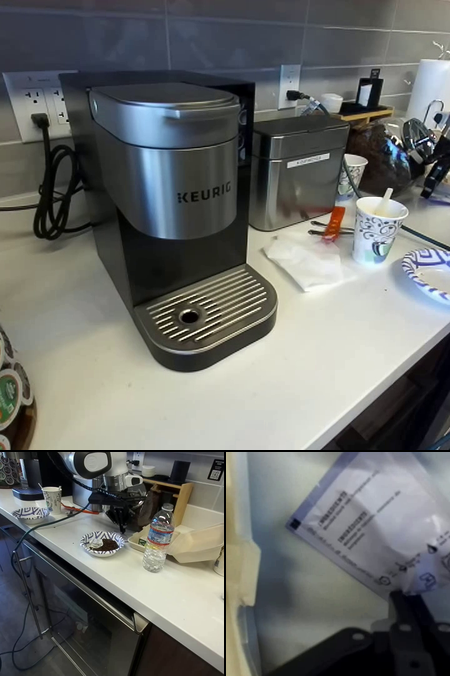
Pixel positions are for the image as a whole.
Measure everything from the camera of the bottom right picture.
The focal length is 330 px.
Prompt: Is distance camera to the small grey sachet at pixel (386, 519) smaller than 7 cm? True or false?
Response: False

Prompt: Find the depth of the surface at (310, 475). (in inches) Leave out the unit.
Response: 6.0

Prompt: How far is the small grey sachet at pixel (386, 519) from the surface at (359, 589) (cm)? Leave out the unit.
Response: 4.4

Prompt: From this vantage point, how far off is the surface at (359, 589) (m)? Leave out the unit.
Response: 0.175

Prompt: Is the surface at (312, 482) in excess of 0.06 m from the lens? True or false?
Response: True

